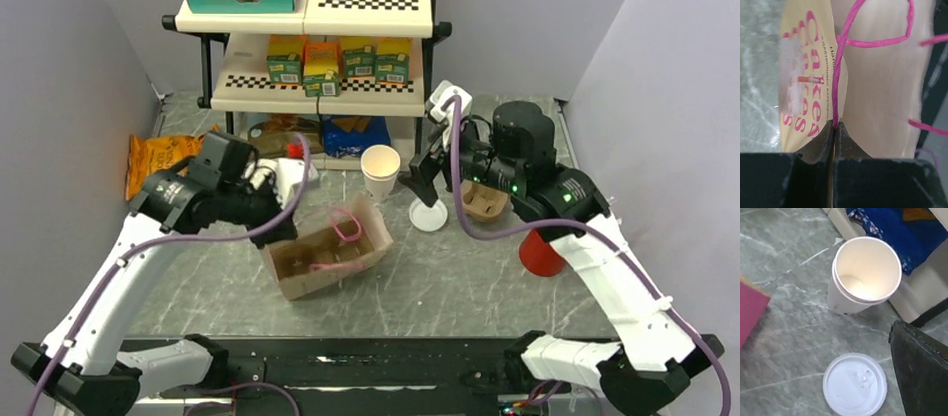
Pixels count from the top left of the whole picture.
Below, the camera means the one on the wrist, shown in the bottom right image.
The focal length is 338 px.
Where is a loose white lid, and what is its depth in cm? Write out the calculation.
Position in the image: (855, 385)
Opposite edges: (822, 386), (887, 386)
Size in the image = 887 - 822 = 65 px
True size ~ 9.6 cm
Depth = focal length * true size / size in the image = 338 * 9.6 / 65 = 49.9 cm
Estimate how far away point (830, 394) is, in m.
0.482
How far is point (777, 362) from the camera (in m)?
0.497
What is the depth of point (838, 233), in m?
0.585
